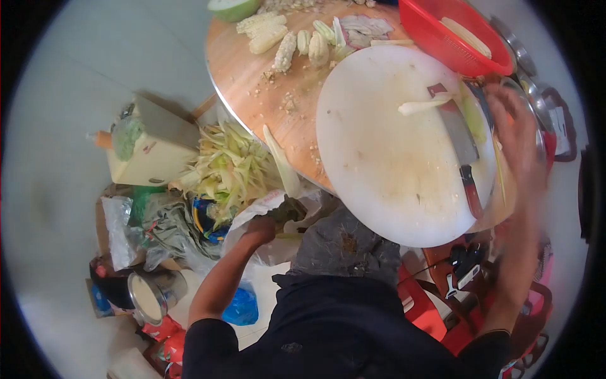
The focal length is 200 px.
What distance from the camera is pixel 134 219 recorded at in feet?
2.806

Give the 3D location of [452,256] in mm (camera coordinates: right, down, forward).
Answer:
(641, 259, 576)

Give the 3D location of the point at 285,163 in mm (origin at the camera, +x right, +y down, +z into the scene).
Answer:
(-21, -54, 350)

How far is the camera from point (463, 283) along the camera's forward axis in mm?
564

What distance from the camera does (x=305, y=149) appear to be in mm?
350

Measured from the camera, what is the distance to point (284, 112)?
353 mm

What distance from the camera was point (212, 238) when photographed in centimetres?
86.0

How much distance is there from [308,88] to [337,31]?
0.171 metres

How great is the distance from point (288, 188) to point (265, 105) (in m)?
0.173

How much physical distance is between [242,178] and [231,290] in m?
0.466

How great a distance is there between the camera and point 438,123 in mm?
283

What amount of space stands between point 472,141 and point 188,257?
1.184 meters

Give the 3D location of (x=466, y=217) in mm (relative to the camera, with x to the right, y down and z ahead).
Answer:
(338, 47, 273)

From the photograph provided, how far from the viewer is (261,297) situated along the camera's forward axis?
108.5cm

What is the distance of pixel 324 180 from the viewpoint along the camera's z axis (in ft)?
1.132

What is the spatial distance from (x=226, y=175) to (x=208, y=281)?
0.530m

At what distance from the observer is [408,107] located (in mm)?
293
